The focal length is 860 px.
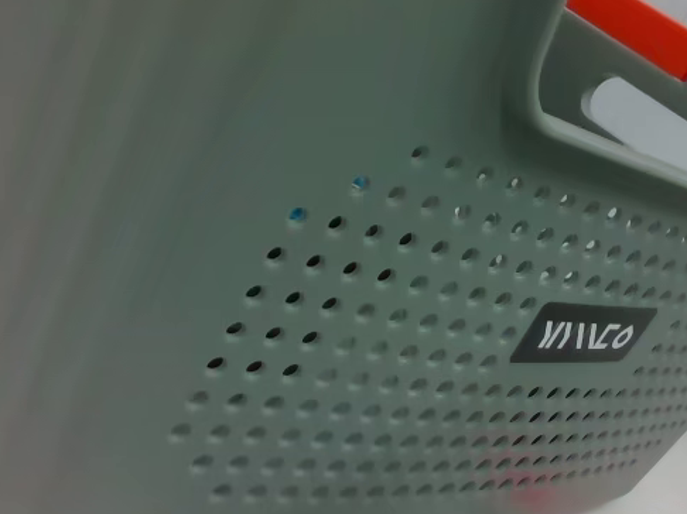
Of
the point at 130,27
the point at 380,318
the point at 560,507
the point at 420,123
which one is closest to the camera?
the point at 130,27

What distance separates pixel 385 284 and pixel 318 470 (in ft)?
0.204

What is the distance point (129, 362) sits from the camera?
0.179m

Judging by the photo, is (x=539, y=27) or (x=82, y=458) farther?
(x=82, y=458)

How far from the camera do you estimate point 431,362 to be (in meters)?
0.224

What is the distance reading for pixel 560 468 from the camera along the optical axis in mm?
308

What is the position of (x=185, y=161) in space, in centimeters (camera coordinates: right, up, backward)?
(-2.8, 1.7, -15.7)

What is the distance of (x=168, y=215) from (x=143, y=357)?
0.035m

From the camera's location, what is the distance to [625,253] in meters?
0.237

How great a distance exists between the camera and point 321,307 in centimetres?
19.4

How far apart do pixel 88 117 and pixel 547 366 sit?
156 mm

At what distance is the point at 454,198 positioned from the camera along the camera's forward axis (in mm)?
191

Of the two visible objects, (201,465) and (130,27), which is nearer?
(130,27)

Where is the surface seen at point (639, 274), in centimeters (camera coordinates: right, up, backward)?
(8.6, -0.5, -24.8)

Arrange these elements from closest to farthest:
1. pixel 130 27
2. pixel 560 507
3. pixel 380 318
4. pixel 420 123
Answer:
pixel 130 27 → pixel 420 123 → pixel 380 318 → pixel 560 507

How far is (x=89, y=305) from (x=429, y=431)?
0.367 ft

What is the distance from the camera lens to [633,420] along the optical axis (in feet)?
1.047

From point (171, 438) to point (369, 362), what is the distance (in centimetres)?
5.1

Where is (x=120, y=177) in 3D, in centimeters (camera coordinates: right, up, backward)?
(-4.0, 1.4, -15.7)

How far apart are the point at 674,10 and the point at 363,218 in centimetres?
50.0

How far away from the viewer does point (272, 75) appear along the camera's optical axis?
0.152 m

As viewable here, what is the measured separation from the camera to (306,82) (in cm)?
15.6

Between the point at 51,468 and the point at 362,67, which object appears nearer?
the point at 362,67
